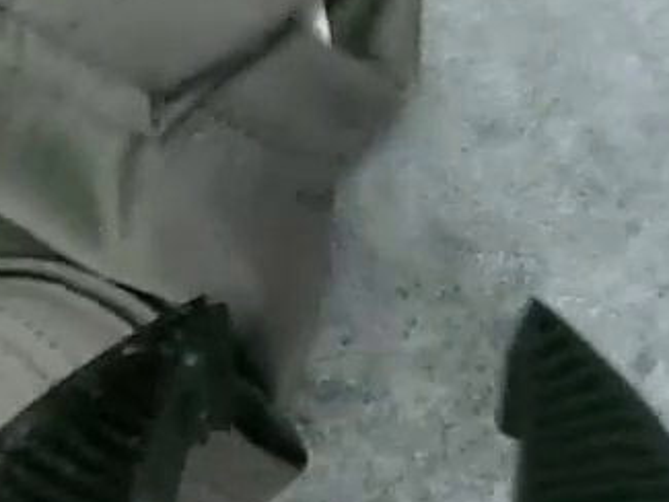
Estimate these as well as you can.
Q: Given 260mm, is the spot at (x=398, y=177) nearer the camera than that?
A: yes
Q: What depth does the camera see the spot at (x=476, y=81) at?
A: Depth: 13.2cm.
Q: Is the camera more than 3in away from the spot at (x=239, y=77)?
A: yes
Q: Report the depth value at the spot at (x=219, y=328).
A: Roughly 12.7cm.
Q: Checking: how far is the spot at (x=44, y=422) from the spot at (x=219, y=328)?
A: Roughly 3.0cm.
